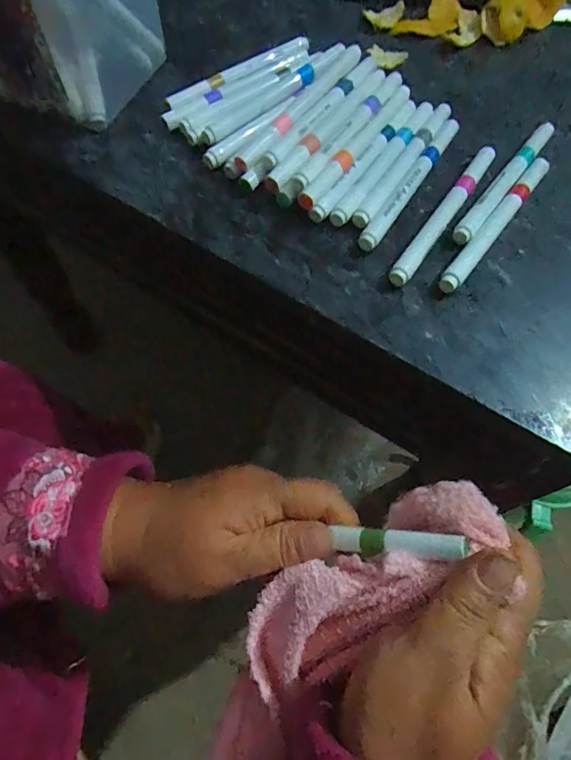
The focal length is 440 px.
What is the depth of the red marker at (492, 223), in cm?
28.2
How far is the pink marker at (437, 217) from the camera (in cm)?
28.4
